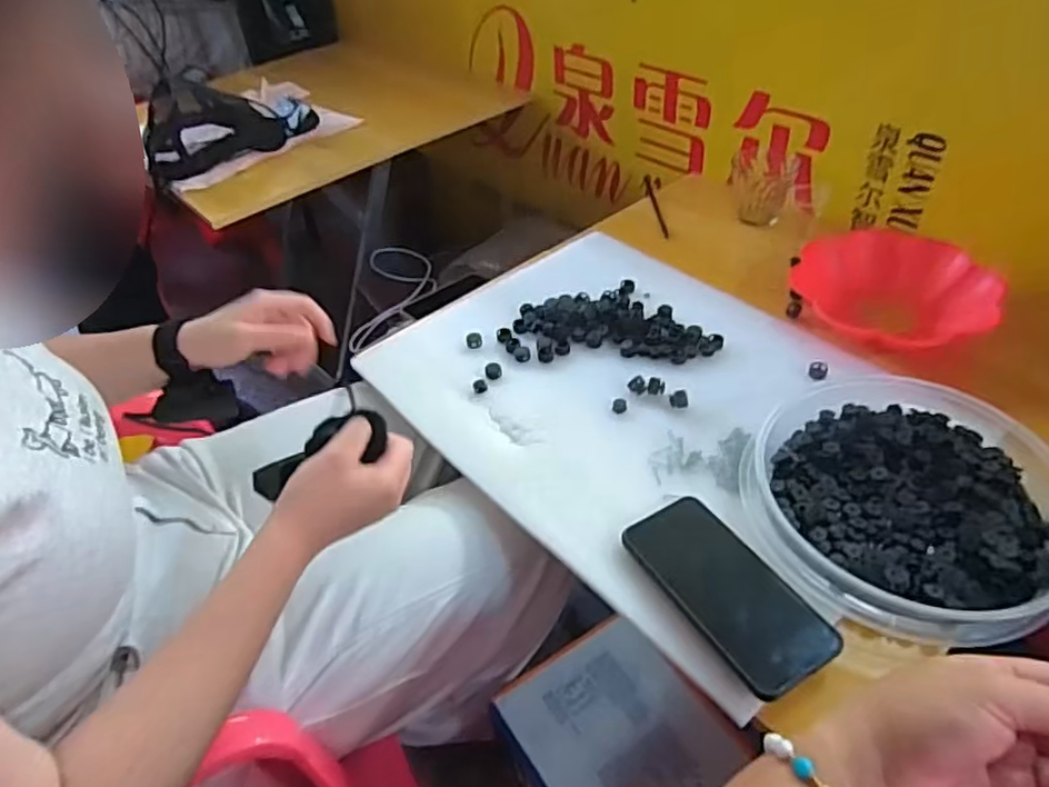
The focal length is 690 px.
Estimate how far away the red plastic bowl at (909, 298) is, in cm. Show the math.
Opposite edges: (789, 272), (1001, 314)
Actual span across the view: about 23.9 cm
Span in pixels = sqrt((1001 - 789)^2 + (314 - 272)^2) = 216 px
Depth = focal length * actual span / span in pixels = 690 * 23.9 / 216 = 76.3 cm
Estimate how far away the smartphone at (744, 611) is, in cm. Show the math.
Opposite edges: (656, 510), (806, 679)
Actual span across the view: about 16.6 cm
Span in pixels = sqrt((806 - 656)^2 + (679 - 510)^2) = 226 px
Depth = focal length * actual span / span in pixels = 690 * 16.6 / 226 = 50.7 cm
